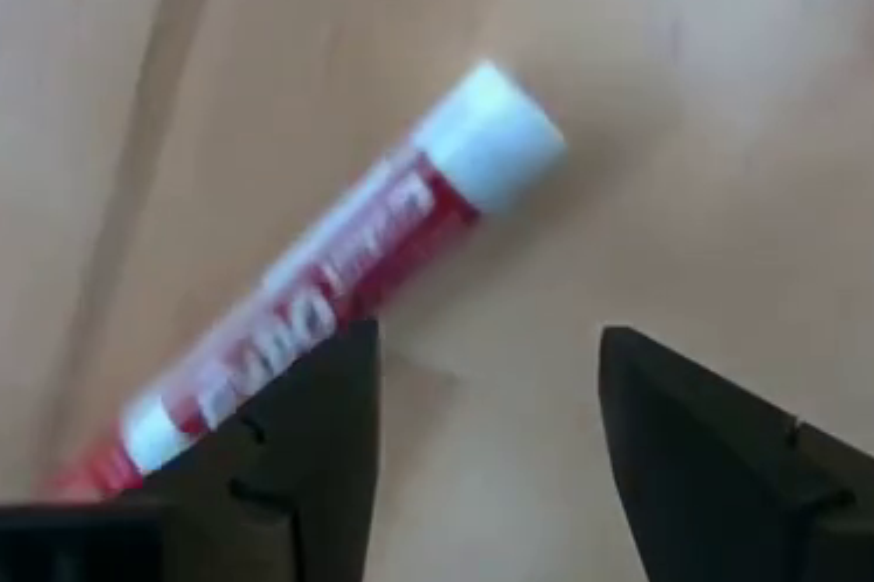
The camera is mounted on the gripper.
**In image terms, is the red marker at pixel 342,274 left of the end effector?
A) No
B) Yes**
B) Yes

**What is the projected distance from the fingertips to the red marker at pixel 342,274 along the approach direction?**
1.2 centimeters

